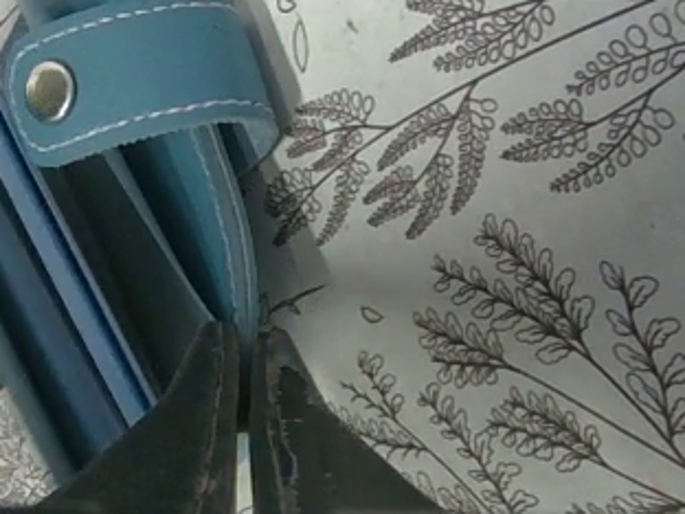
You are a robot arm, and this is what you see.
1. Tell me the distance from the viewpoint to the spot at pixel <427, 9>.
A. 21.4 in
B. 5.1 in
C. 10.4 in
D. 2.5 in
B.
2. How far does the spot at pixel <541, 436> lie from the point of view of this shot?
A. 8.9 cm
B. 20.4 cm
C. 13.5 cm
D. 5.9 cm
C.
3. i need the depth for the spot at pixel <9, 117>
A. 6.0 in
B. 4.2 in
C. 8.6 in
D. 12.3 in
A.
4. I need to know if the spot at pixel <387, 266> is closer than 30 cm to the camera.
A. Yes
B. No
A.
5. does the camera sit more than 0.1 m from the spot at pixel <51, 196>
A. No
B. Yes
B.
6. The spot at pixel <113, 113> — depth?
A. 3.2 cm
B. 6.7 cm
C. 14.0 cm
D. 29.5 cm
C.
